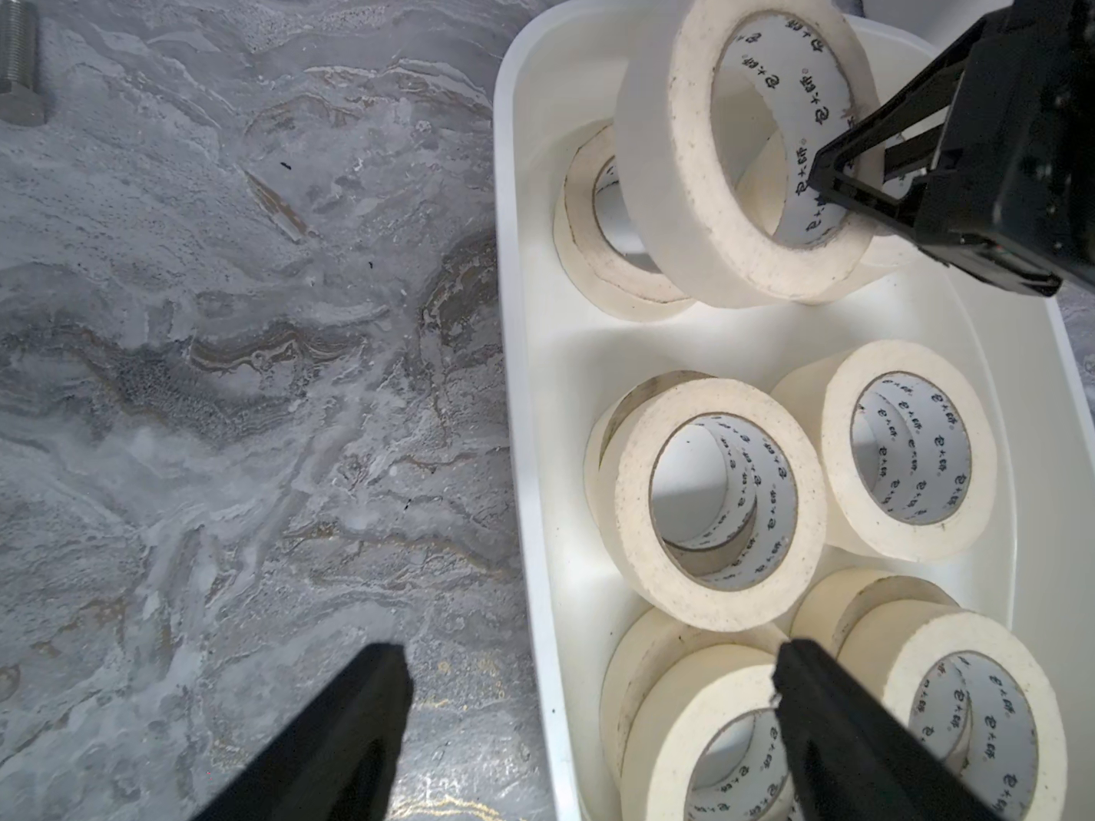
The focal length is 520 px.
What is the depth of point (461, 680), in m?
0.28
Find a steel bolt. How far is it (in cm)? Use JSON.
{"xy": [14, 62], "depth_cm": 26.9}
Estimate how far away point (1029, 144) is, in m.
0.15
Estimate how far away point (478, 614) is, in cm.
28.3
